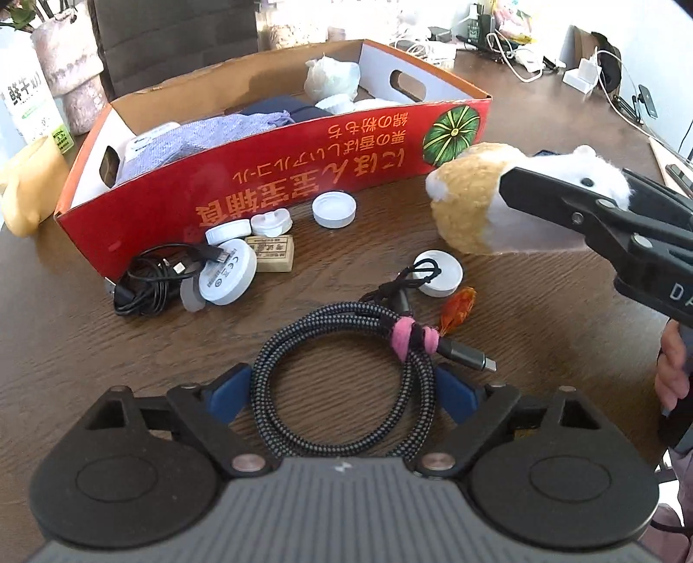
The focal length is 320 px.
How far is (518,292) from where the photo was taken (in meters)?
0.190

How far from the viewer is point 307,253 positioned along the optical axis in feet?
0.675

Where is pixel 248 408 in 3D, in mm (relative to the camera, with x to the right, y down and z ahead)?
(-47, 59, 148)

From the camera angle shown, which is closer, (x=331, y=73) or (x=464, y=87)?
(x=464, y=87)

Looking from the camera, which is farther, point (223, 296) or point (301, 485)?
point (223, 296)

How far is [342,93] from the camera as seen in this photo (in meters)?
0.300

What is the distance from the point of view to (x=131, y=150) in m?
0.219

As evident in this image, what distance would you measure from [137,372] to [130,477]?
13.9cm

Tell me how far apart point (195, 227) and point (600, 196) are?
0.225m

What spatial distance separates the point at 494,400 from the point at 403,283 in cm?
10.0

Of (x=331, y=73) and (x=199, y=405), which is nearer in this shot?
(x=199, y=405)

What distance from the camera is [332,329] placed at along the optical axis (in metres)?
0.160

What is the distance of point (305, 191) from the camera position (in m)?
0.215

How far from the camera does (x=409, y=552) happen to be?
0.036m

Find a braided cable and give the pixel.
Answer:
(342, 380)

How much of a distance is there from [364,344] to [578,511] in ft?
0.456

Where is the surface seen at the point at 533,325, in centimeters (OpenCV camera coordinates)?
(11.8, 2.2, 17.6)

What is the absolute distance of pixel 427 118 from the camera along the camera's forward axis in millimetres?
203
